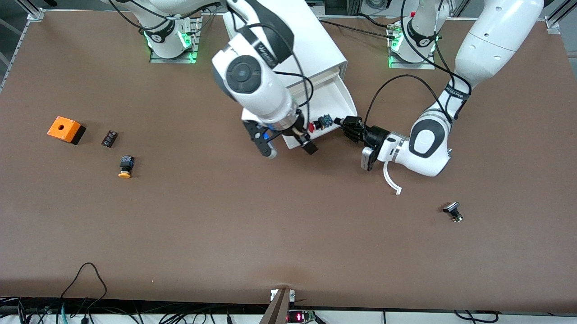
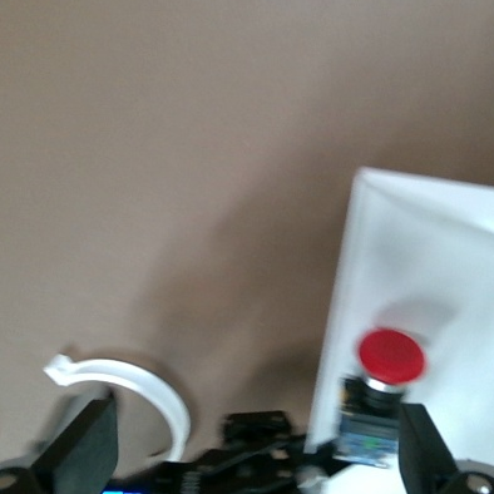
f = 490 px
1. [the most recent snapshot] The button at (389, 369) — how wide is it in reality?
That'd be about 3.7 centimeters.
